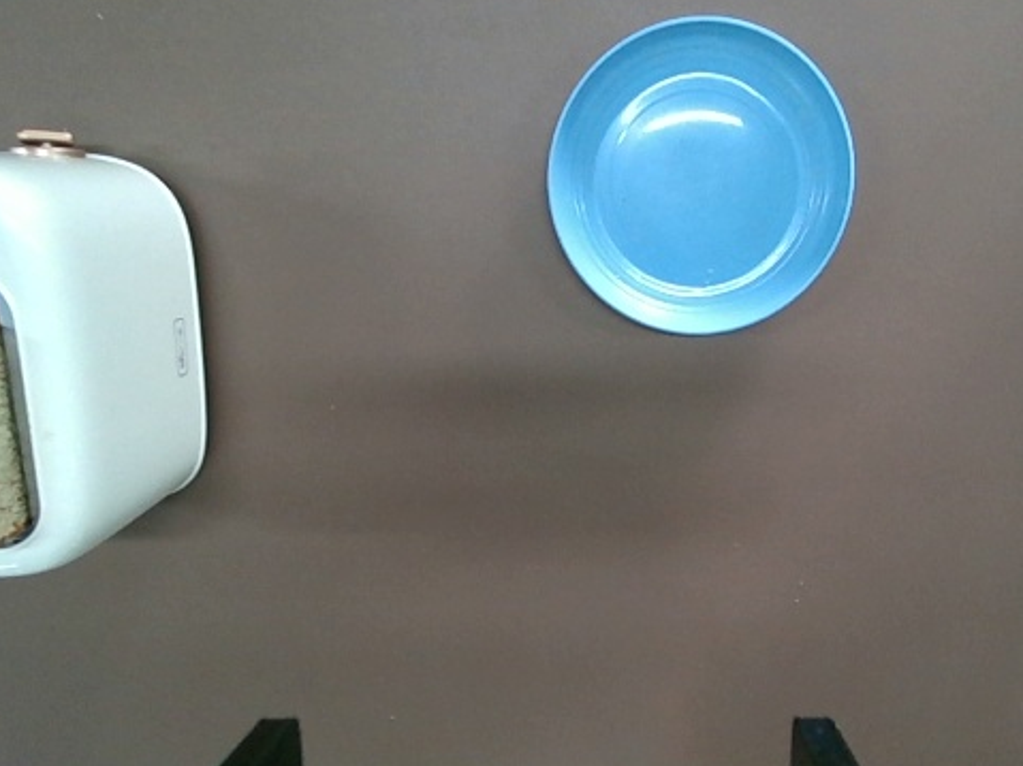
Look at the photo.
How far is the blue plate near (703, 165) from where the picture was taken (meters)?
Somewhere near 0.550 m.

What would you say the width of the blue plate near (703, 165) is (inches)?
7.8 in wide.

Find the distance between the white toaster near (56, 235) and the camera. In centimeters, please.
Estimated at 41.7 cm.

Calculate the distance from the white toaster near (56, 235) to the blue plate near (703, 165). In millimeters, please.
That's roughly 377 mm.

